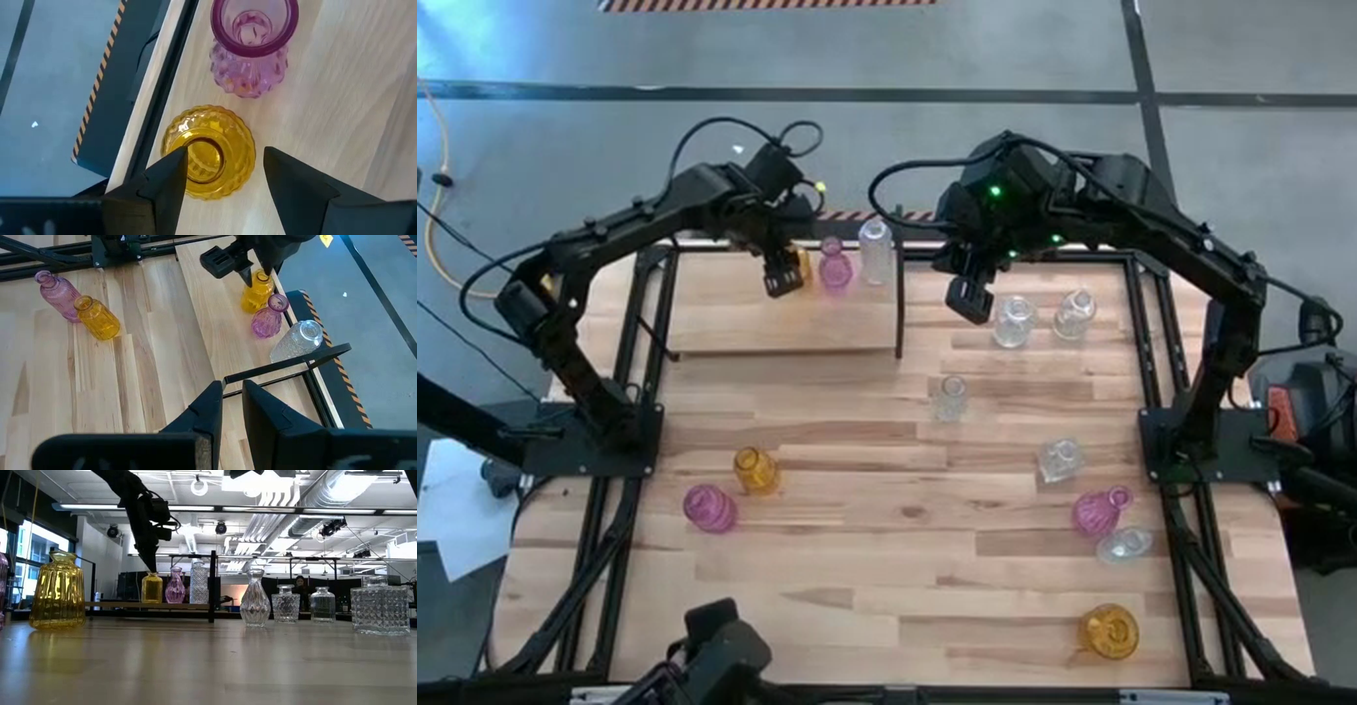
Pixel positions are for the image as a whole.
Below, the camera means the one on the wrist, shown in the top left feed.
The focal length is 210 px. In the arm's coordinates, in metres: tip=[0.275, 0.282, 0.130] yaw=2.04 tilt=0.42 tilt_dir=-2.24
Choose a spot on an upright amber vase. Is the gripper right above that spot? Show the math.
Upright amber vase: pixel (208, 151)
Going straight down, the gripper lands at: (230, 154)
Gap right in the picture ≈ -0.012 m
Gap up in the picture ≈ 0.001 m
Picture right, in the arm's axes = (cos(yaw), sin(yaw)) = (cos(2.04), sin(2.04)) = (-0.452, 0.892)
Picture up, in the arm's axes = (-sin(yaw), cos(yaw)) = (-0.892, -0.452)
Move = gap right × picture right + gap up × picture up = -0.012 × (-0.452, 0.892) + 0.001 × (-0.892, -0.452) = (0.005, -0.011) m
New position = tip + move = (0.275, 0.282) + (0.005, -0.011) = (0.280, 0.271) m
Distance to move = √(0.005² + (-0.011)²) = 0.012 m
Lined up (within 0.02 m)? 0.012 < 0.02, so yes
